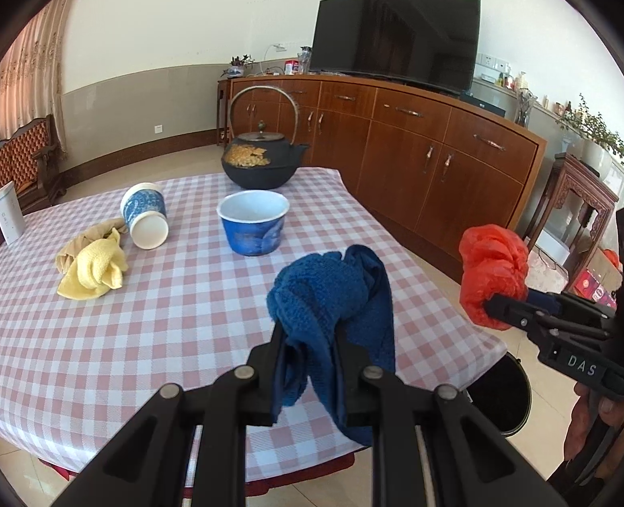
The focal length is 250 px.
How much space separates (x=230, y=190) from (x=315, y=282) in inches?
14.74

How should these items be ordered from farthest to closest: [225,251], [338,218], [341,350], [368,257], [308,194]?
[308,194] > [338,218] > [225,251] > [368,257] > [341,350]

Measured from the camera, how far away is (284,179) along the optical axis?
432mm

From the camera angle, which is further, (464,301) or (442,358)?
(442,358)

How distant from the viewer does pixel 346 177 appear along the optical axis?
1.303 meters

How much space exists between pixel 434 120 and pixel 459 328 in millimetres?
952

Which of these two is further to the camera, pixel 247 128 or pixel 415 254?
pixel 247 128

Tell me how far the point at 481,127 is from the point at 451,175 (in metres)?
0.255

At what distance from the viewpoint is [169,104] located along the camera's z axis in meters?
1.862

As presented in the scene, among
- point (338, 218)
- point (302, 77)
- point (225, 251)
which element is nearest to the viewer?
point (225, 251)

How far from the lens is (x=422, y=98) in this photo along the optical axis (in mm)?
820

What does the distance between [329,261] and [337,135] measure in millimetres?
1295

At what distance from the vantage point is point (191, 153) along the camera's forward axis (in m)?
2.183

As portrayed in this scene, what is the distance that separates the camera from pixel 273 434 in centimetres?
13.2

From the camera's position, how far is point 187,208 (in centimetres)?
36.3

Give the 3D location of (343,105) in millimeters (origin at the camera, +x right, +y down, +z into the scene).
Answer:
(167, -785, 1127)

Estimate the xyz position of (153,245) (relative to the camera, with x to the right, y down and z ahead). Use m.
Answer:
(-0.205, -0.013, 0.272)

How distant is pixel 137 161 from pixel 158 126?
1.379 ft

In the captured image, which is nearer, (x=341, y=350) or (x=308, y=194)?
(x=341, y=350)

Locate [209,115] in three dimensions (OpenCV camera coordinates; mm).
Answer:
(-1117, -1543, 2240)

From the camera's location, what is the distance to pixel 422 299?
0.831 feet

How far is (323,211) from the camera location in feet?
1.283

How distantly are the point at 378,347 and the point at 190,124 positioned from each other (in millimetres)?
2848
